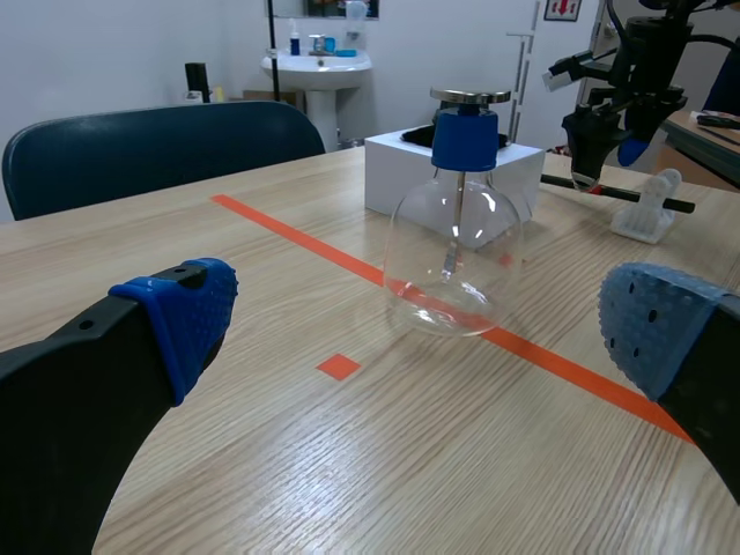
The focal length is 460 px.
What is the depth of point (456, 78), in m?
2.506
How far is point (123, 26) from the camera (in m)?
1.420
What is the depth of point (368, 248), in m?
0.427
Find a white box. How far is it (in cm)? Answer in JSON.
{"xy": [399, 167], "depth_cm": 46.4}
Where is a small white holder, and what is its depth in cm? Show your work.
Position in the image: (643, 222)
Edges: (628, 236), (681, 180)
Size in pixels = √((681 - 628)² + (236 - 180)²) = 77 px
Real size ≈ 7.5 cm
Distance from the camera = focal length × real size / size in pixels = 460 × 7.5 / 77 = 44.8 cm
